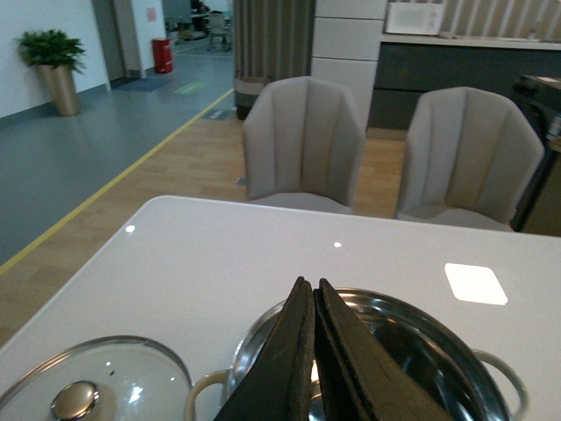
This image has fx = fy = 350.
- Fingertips: closer than 20 centimeters to the lid knob at pixel (x=74, y=403)? Write 1 for yes and 0 for no.
- 0
